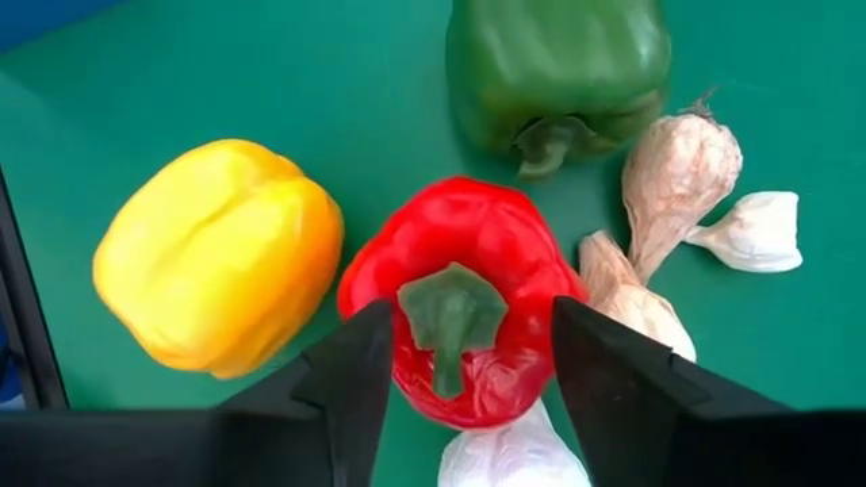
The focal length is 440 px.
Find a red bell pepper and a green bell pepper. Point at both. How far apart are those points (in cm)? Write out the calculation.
Red bell pepper: pixel (460, 305), depth: about 12.1 cm
Green bell pepper: pixel (558, 68), depth: about 13.7 cm
Gap across the image: about 7.8 cm
Depth gap = 13.7 - 12.1 = 1.6 cm
Total distance = sqrt(gap across the image^2 + depth gap^2) = sqrt(7.8^2 + 1.6^2) = 8.0 cm
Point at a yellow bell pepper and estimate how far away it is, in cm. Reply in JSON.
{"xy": [217, 257], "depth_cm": 14.2}
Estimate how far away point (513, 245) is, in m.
0.122
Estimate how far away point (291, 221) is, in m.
0.151
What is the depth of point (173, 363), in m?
0.144
